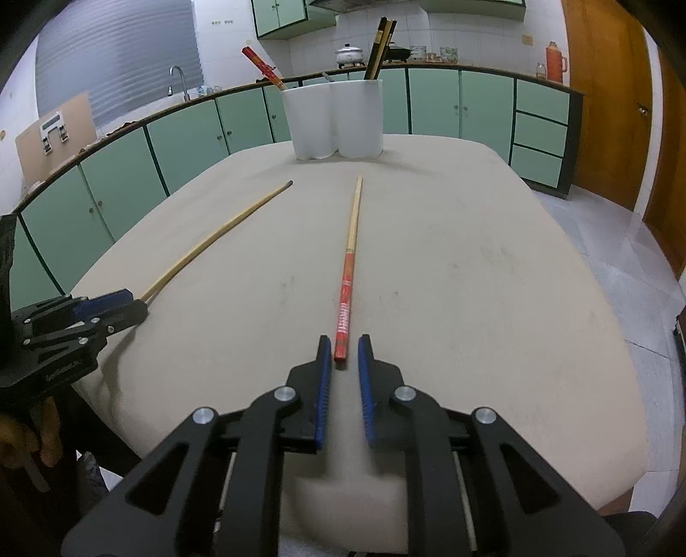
Of the spot at pixel [176, 324] and the spot at pixel [327, 491], the one nearer the lens is the spot at pixel [327, 491].
Looking through the camera, the spot at pixel [154, 274] is about 20.8 cm away.
For the spot at pixel [241, 188] versus the spot at pixel [412, 145], closer to the camera is the spot at pixel [241, 188].
The distance between the lens and the spot at pixel [494, 113] is 122.0 cm.
